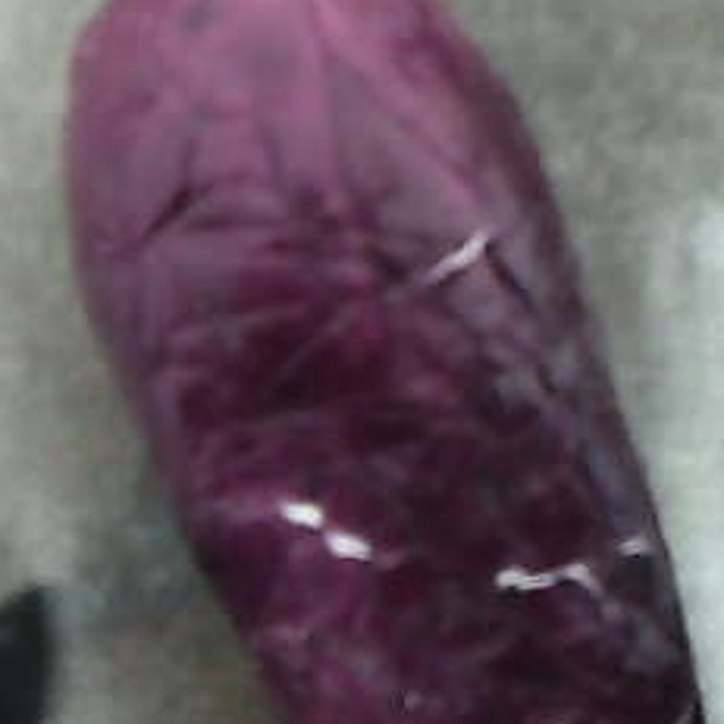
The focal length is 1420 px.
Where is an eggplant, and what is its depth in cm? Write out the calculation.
Pixel: (330, 267)
Opposite edges: (226, 607), (633, 460)
Size in pixels = sqrt((633 - 226)^2 + (607 - 460)^2) = 433 px
Physical size ≈ 3.4 cm
Depth = focal length * physical size / size in pixels = 1420 * 3.4 / 433 = 11.2 cm
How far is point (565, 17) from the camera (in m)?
0.15
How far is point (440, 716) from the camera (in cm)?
10.8
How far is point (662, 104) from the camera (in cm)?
14.8
